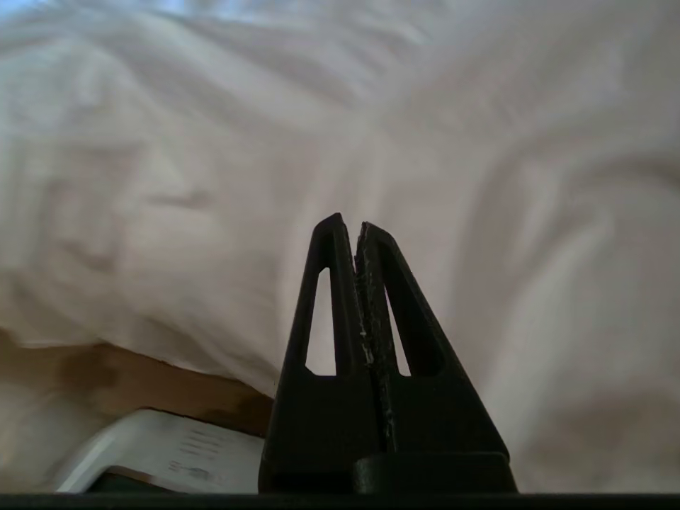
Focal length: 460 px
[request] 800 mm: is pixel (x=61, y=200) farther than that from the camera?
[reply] no
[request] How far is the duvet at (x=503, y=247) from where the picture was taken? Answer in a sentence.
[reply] In this image, the depth of the duvet at (x=503, y=247) is roughly 300 mm.
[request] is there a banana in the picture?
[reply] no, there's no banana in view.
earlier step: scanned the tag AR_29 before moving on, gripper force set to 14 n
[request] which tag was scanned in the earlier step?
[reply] AR_29
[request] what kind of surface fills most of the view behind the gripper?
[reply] wrinkled pale fabric, like bedding
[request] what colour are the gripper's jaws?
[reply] black
